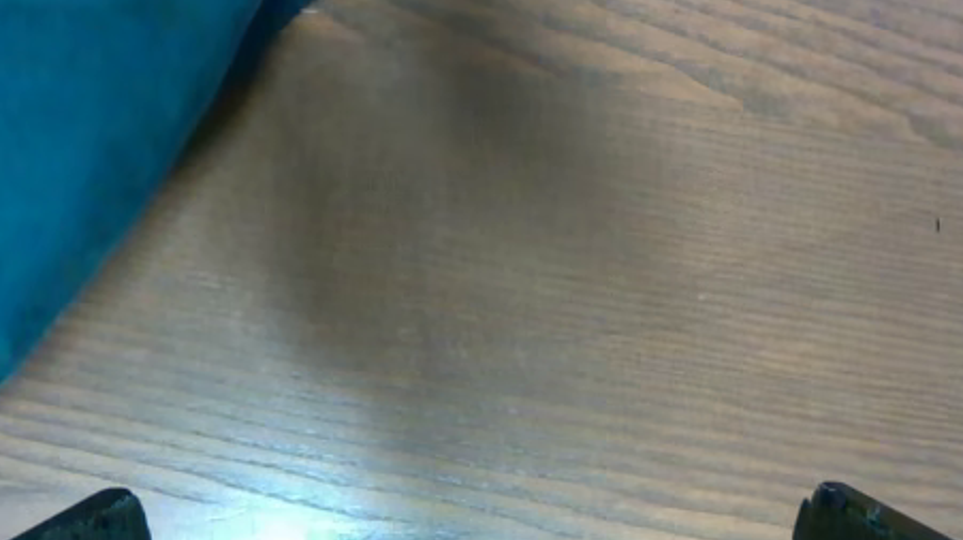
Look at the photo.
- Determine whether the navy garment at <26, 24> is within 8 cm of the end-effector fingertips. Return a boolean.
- False
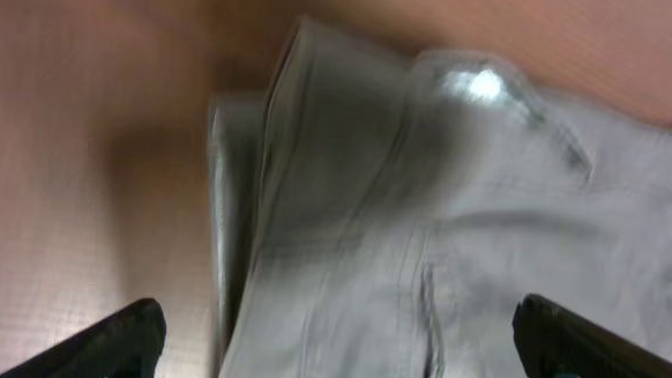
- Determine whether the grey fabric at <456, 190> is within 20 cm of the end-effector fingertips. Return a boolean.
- True
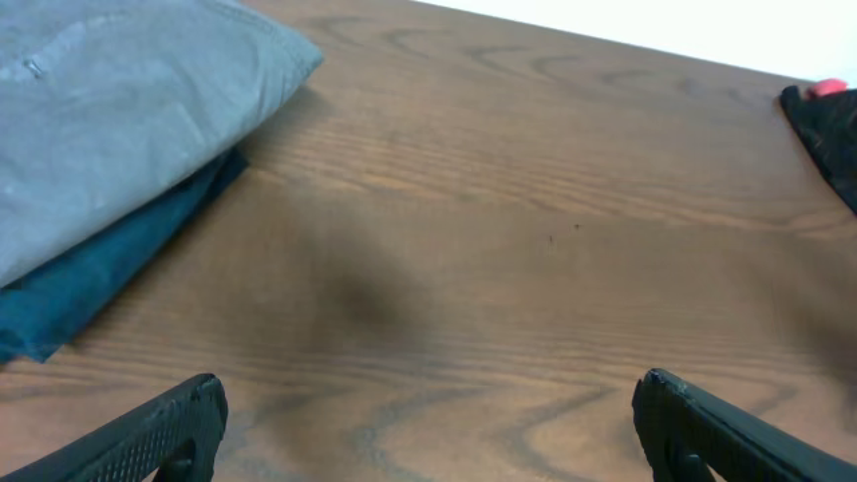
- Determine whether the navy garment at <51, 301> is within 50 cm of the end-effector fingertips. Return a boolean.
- True
